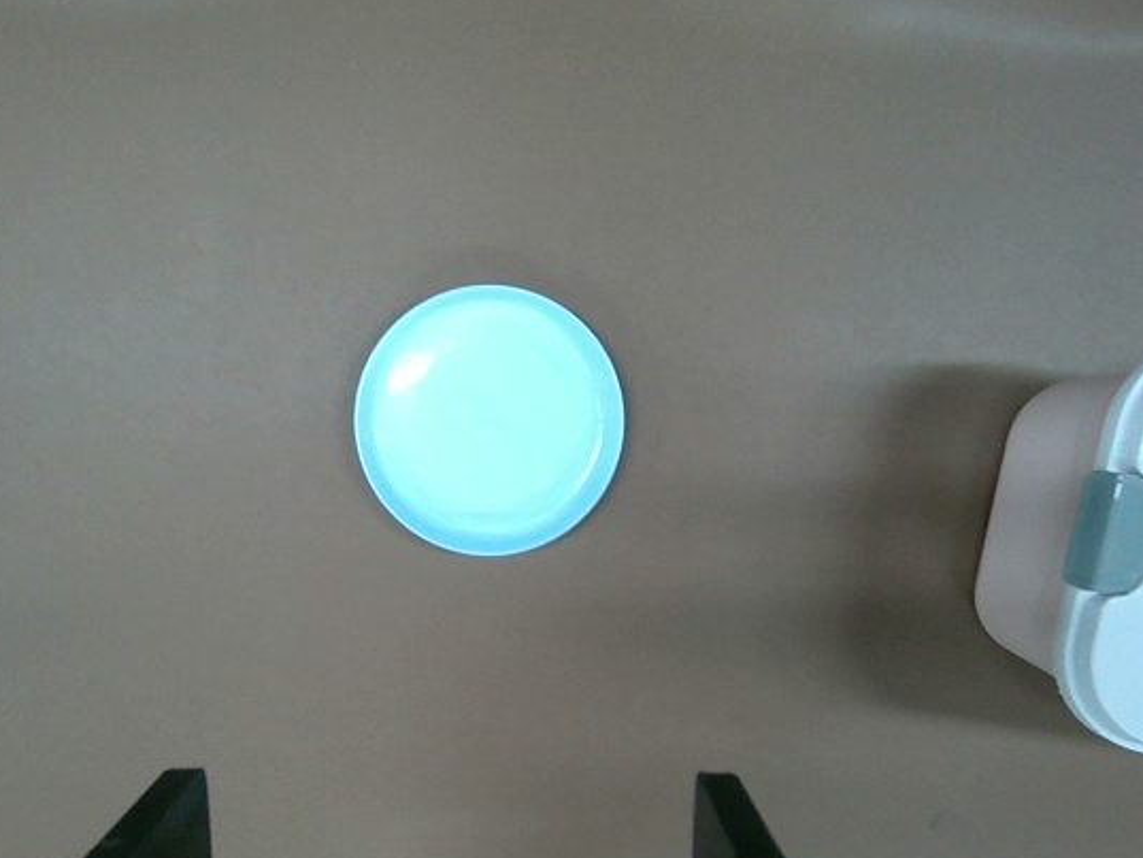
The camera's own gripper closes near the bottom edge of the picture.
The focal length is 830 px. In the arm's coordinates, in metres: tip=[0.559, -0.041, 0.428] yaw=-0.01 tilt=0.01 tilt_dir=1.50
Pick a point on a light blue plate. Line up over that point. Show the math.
Light blue plate: at (488, 407)
Spot straight below the gripper: (489, 548)
Gap right in the image: about 0.002 m
Gap up in the image: about 0.098 m
Image right, in the arm's axes = (cos(yaw), sin(yaw)) = (cos(-0.01), sin(-0.01)) = (1.000, -0.010)
Image up, in the arm's axes = (-sin(yaw), cos(yaw)) = (0.010, 1.000)
Move = gap right * image right + gap up * image up = 0.002 * (1.000, -0.010) + 0.098 * (0.010, 1.000) = (0.003, 0.098) m
New position = tip + move = (0.559, -0.041) + (0.003, 0.098) = (0.562, 0.057) m
Distance to move = sqrt(0.003^2 + 0.098^2) = 0.098 m
Lined up before the move (within 0.02 m)? 0.098 >= 0.02, so no
